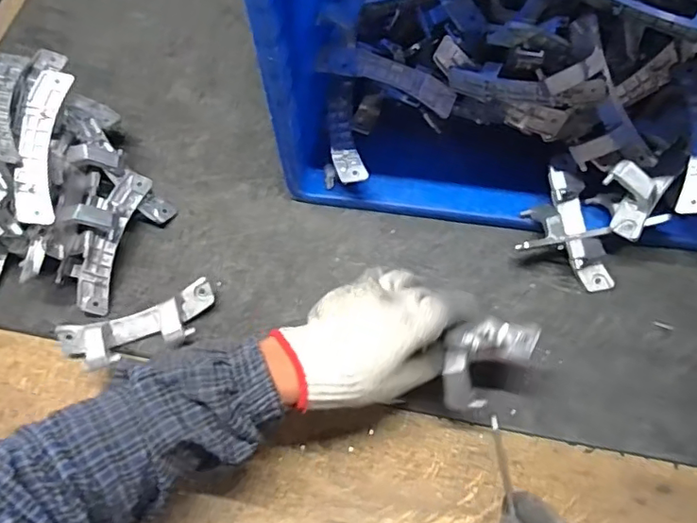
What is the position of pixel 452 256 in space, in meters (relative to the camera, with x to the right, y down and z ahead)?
(0.114, -0.006, 0.592)

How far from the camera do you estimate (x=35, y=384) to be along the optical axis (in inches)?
21.17

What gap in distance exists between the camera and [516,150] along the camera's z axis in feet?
2.208

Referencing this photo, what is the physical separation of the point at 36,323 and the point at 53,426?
246 mm

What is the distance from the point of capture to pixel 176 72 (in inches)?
28.00

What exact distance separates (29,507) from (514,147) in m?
0.602

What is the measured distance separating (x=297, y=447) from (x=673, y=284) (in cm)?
42.5

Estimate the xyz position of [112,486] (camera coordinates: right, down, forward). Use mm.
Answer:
(-155, 148, 356)

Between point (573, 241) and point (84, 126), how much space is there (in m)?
0.525

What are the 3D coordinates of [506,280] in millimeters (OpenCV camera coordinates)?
(168, 21, 574)

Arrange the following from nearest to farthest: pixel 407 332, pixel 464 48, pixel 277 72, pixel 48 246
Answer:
pixel 407 332 < pixel 277 72 < pixel 48 246 < pixel 464 48

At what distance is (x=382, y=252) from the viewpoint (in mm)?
597

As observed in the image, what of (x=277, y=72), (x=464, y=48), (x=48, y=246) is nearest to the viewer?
(x=277, y=72)

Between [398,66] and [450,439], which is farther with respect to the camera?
[398,66]

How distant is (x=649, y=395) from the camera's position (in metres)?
0.514

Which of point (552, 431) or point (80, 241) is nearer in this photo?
point (552, 431)

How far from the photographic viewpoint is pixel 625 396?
20.08 inches

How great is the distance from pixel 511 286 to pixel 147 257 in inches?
15.61

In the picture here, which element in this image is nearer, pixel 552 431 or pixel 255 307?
pixel 552 431

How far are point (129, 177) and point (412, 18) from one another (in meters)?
0.359

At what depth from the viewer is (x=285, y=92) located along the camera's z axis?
0.483m

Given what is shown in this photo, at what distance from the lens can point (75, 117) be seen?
582mm

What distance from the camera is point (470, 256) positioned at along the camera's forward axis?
0.591 m
